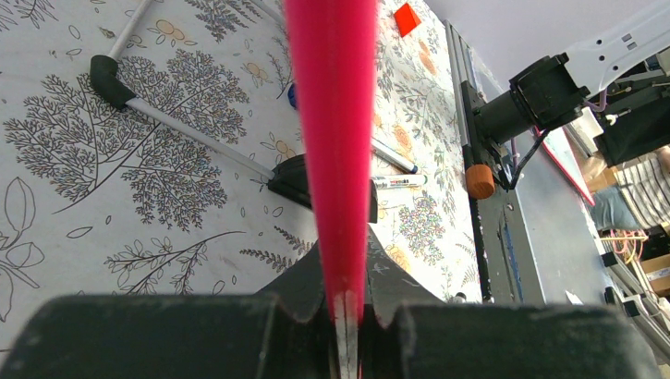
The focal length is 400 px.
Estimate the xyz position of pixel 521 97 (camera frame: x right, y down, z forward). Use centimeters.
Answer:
(24.7, -12.2, 51.0)

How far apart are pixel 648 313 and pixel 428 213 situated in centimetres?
68.4

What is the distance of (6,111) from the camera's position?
15.5 centimetres

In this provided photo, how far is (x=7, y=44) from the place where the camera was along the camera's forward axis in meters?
0.166

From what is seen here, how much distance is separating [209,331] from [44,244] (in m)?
0.145

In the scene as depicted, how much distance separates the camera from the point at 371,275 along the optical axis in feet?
0.294

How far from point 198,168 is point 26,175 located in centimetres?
7.0

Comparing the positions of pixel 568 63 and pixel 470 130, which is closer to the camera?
pixel 568 63

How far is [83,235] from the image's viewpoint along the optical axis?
15.4cm

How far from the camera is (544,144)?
866mm

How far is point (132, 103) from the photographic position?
193 millimetres

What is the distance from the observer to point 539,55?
31.91 inches

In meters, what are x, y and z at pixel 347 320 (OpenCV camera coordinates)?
(0.002, 0.024, 0.072)

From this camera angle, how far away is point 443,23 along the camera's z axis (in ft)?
2.447

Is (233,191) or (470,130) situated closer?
(233,191)

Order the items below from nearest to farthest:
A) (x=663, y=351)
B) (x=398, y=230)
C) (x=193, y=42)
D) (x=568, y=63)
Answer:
1. (x=193, y=42)
2. (x=398, y=230)
3. (x=568, y=63)
4. (x=663, y=351)

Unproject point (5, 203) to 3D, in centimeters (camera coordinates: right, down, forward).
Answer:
(-11.4, 0.5, 14.2)

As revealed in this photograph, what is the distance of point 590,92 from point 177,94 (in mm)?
456

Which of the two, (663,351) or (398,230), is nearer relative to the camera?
(398,230)

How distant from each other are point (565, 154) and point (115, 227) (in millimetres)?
1069

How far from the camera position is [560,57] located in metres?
0.458

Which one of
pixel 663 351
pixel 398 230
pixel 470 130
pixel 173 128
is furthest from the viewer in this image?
pixel 663 351

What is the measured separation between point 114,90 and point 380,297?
0.557ft
